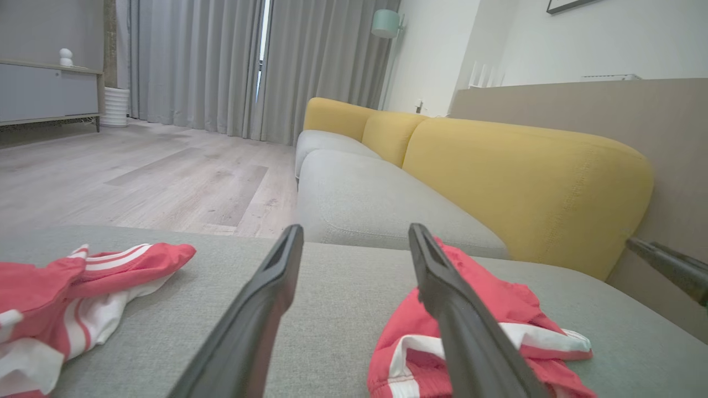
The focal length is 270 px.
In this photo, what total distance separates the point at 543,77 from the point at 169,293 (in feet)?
6.14

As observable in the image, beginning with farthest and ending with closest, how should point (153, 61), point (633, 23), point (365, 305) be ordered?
point (153, 61) > point (633, 23) > point (365, 305)

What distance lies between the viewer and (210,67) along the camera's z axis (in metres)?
3.02

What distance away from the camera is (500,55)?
175.1 cm

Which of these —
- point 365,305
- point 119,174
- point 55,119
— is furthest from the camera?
point 55,119

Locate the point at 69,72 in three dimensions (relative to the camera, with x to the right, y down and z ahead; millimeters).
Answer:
(-1978, -971, 1753)

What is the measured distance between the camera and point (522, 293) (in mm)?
339

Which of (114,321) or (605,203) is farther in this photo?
(605,203)

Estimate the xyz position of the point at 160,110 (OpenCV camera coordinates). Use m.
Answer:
(-2.250, -1.176, 3.064)

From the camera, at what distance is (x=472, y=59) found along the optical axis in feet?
5.70

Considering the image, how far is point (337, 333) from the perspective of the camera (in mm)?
258

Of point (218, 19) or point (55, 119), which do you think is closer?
point (55, 119)

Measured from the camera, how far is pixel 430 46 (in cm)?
224.9

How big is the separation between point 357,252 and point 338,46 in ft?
11.35

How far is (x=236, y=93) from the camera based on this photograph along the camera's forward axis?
317.3 cm

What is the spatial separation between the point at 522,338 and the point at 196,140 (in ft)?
10.16

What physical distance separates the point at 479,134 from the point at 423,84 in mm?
1440

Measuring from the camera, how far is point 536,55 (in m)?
1.49

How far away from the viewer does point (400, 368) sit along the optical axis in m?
0.20

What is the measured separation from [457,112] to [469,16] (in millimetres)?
630

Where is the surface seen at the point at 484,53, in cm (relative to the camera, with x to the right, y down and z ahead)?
(84.7, -103.8, 173.3)

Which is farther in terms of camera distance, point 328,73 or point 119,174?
point 328,73

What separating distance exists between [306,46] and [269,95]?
71.7 centimetres
